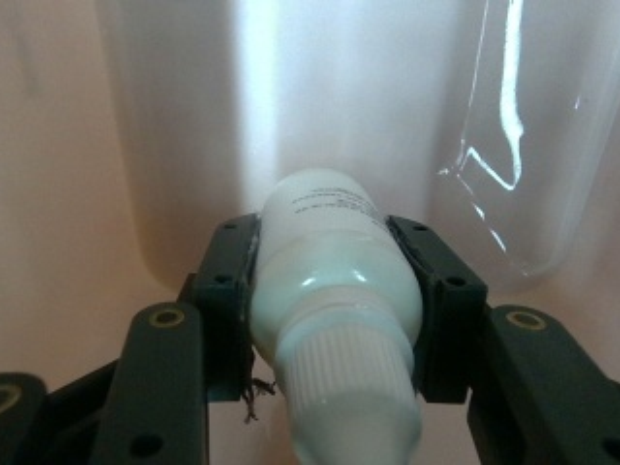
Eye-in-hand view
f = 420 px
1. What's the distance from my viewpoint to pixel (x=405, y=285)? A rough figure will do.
Approx. 0.08 meters.
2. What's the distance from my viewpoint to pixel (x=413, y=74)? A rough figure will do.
Approx. 0.12 meters.
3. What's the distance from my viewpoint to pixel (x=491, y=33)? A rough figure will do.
Approx. 0.11 meters.
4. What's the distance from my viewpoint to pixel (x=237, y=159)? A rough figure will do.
Approx. 0.13 meters.
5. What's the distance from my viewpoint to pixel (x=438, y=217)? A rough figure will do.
Approx. 0.14 meters.
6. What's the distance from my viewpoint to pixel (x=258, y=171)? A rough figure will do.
Approx. 0.13 meters.
